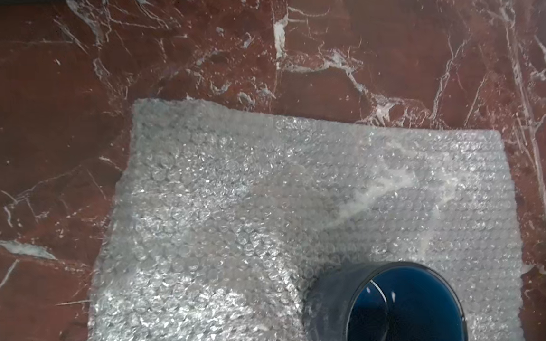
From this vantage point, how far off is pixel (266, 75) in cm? 30.4 cm
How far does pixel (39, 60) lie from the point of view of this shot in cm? 25.9 cm
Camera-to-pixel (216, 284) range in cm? 24.9 cm
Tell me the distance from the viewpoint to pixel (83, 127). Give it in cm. 25.5 cm
